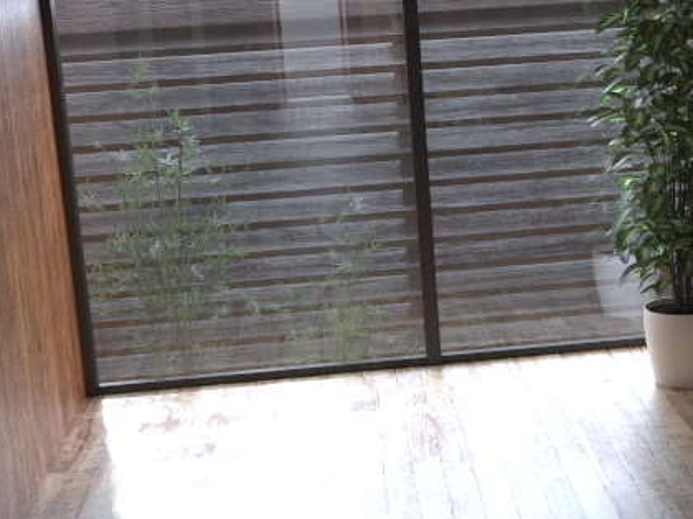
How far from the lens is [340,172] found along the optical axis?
199 inches

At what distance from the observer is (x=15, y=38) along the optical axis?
4466 millimetres

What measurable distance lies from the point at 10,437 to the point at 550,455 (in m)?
1.48

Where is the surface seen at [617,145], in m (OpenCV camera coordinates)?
(0.87, -0.37, 4.62)

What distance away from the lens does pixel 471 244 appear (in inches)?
201

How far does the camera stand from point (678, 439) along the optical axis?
4216 mm

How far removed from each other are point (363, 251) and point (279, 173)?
395 millimetres

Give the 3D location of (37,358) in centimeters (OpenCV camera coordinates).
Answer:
(-89, 29, 441)

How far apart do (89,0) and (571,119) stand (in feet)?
5.44

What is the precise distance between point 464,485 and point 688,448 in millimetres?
667

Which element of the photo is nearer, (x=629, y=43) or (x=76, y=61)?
(x=629, y=43)

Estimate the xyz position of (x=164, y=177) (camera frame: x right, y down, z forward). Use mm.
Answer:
(-609, -280, 5046)

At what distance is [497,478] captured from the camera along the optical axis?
4.05 m

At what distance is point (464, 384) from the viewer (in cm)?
492

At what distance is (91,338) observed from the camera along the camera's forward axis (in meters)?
5.16

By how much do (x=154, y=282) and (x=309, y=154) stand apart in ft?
2.27

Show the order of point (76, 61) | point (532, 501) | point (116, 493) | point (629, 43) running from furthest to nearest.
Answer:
point (76, 61) > point (629, 43) > point (116, 493) > point (532, 501)

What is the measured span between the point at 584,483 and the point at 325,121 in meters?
1.68

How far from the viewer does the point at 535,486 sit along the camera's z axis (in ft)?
13.0

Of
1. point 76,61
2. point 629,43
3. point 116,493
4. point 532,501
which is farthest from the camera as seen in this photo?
point 76,61

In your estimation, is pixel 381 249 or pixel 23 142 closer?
pixel 23 142

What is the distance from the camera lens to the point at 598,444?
424cm

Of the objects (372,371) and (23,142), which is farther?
(372,371)
